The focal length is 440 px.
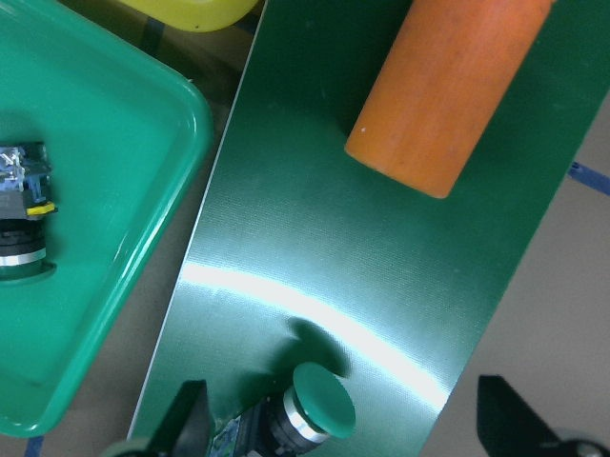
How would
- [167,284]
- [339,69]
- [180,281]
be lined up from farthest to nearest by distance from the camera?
[167,284] > [180,281] > [339,69]

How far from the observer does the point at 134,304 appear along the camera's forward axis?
0.938 ft

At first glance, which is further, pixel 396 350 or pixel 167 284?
pixel 167 284

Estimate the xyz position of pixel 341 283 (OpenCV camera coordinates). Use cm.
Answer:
(1.7, 2.6, 21.1)

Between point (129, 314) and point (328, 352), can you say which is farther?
point (129, 314)

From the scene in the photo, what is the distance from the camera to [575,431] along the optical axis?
1.074 feet

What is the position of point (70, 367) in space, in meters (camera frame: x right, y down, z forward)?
(-0.143, 0.084, 0.268)

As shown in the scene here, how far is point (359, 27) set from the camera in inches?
7.12

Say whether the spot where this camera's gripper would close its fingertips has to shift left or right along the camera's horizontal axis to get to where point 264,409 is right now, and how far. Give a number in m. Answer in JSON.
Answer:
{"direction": "left", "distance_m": 0.032}

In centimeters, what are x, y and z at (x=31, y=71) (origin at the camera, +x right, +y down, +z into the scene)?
(-15.1, -8.6, 24.2)

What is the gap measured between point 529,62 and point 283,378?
7.24 inches

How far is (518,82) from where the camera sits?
188 mm

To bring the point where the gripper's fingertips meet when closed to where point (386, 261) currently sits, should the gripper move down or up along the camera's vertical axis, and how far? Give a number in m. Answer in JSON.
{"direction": "up", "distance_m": 0.042}

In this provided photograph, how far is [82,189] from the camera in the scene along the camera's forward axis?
262 millimetres

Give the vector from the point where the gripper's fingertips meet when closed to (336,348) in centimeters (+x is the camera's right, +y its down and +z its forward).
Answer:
(0.3, 0.2, 6.0)

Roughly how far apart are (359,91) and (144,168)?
0.458 ft

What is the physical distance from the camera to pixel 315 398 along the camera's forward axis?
0.201m

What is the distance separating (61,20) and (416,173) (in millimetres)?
184

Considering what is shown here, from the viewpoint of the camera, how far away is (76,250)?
0.273 m

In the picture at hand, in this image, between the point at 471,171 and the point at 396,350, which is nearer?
the point at 471,171

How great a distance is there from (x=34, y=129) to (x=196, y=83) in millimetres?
96

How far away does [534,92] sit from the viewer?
0.620 feet

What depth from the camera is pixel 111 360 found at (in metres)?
0.296

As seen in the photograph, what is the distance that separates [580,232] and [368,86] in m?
0.189

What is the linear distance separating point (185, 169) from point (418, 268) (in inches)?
5.16

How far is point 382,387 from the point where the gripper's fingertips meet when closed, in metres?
0.076

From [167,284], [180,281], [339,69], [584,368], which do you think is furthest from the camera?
[584,368]
